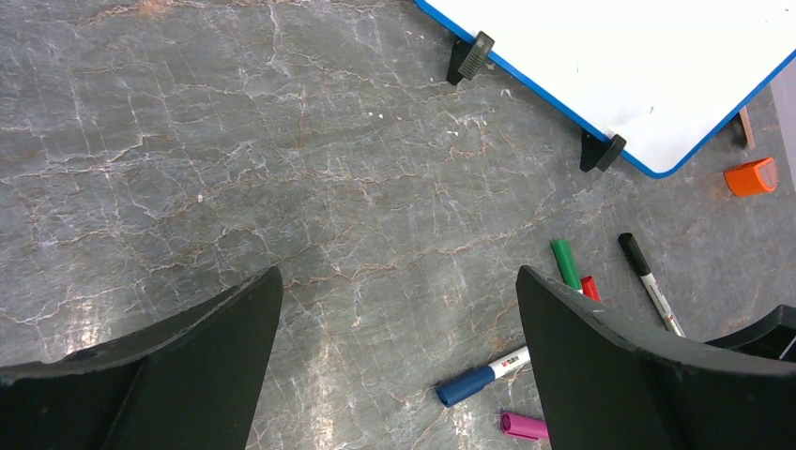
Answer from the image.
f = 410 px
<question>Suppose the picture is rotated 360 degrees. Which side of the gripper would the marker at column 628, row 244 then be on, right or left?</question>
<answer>right</answer>
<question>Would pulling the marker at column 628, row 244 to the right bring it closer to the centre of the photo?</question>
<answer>no</answer>
